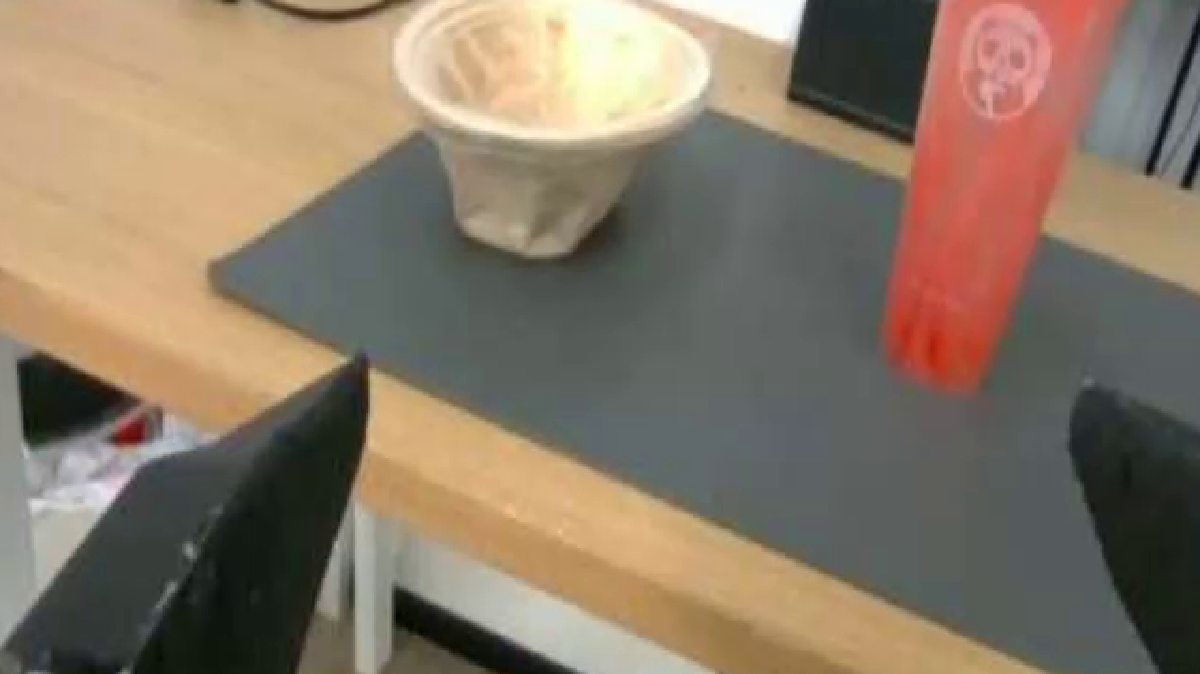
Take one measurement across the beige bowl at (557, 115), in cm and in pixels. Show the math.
Actual size ≈ 14.1 cm
Edge pixels: (433, 2), (627, 179)
Size in pixels = √((627 − 433)² + (179 − 2)²) = 263 px
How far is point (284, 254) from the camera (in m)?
0.431
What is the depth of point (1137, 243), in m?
0.721
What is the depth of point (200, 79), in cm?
54.8
